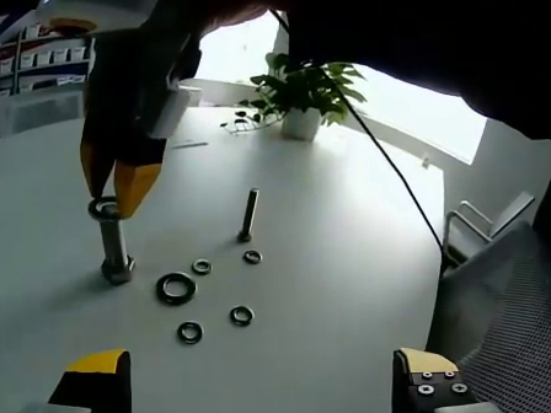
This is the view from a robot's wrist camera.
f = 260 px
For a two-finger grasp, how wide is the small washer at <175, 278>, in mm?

34 mm

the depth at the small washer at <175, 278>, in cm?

22.5 cm

